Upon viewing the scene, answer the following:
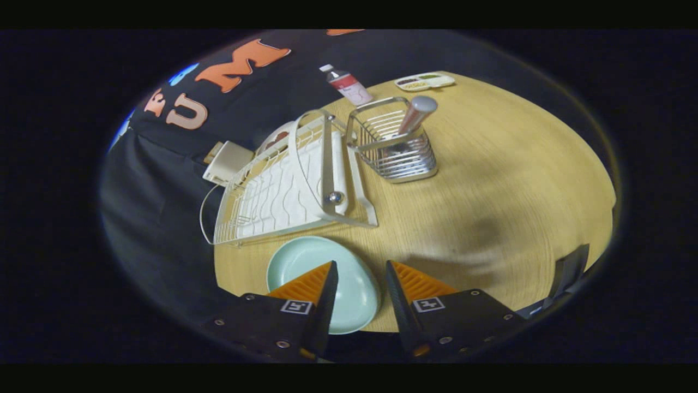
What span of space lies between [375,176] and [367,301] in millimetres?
217

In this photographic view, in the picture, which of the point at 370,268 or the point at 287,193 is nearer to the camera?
the point at 370,268

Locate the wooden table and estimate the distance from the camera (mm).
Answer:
(490, 186), 186 mm

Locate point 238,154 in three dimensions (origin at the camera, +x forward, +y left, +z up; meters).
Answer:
(0.589, 0.471, 0.230)

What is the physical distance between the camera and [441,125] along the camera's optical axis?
0.819 feet

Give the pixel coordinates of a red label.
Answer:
(347,83)

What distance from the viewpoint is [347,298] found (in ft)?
0.728

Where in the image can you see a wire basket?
(395,148)

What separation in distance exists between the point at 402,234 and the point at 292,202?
241mm

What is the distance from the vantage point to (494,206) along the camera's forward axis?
0.176m

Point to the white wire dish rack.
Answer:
(283,186)

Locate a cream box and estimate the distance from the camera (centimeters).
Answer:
(227, 161), 53.0 centimeters

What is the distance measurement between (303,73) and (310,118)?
0.726 feet

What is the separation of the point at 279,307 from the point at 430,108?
167 millimetres

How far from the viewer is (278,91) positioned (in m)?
0.498

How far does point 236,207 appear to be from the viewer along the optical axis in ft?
1.715

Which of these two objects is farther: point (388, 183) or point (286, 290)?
point (388, 183)

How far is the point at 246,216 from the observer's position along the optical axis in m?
0.458

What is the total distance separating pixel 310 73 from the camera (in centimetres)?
44.7

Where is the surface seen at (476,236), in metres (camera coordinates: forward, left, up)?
(0.180, -0.151, -0.046)

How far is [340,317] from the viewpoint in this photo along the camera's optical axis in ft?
0.697

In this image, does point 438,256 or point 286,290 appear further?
point 438,256

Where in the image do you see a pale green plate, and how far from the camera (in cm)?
(305, 261), 27.9 cm
